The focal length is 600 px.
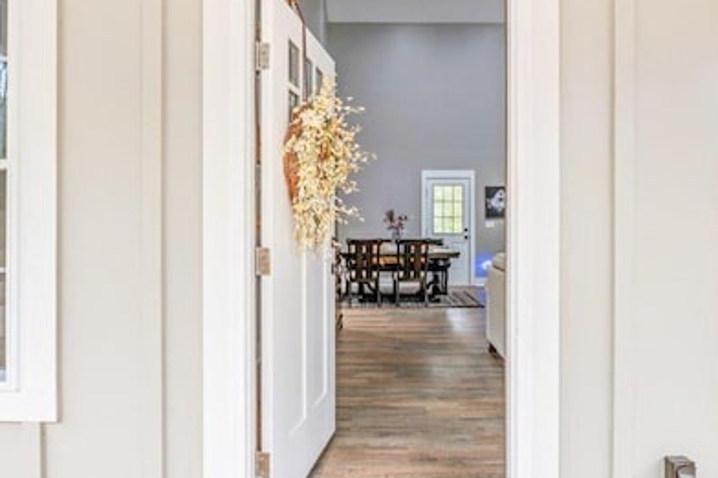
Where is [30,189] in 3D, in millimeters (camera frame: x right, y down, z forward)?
(-1123, -172, 2088)

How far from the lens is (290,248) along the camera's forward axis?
8.22ft

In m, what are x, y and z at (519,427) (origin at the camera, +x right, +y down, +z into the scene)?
(0.55, 0.65, 2.07)

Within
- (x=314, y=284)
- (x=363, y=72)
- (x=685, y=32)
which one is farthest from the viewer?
(x=363, y=72)

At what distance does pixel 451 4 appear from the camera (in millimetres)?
10796

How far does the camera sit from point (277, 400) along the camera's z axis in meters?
2.36

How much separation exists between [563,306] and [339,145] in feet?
3.99

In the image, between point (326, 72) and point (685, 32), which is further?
point (326, 72)

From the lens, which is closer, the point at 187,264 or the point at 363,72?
the point at 187,264

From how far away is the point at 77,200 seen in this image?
212 cm

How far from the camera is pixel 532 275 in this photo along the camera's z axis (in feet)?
6.69

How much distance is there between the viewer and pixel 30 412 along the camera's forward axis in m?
2.12

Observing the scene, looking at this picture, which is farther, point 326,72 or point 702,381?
point 326,72

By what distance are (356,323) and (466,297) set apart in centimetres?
274

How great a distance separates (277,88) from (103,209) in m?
0.78

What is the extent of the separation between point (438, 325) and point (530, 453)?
16.0ft

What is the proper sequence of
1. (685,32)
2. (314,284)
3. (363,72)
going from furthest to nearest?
(363,72)
(314,284)
(685,32)

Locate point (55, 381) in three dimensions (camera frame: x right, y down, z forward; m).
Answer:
(-1.04, 0.49, 2.12)

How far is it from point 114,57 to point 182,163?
1.44ft

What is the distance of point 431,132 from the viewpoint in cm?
1160

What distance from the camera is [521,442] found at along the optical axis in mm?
2073

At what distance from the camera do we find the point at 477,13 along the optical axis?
429 inches

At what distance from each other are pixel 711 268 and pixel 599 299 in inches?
15.6
